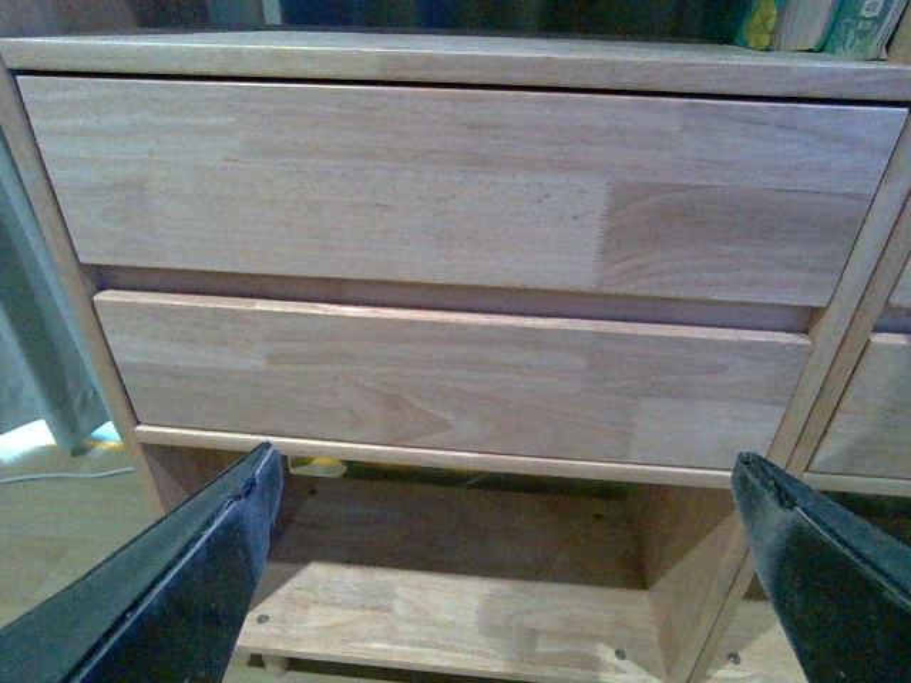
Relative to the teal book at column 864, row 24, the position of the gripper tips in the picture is lower.
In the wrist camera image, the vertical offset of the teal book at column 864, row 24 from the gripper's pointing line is 6.9 centimetres up.
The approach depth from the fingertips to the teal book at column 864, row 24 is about 33.8 centimetres.
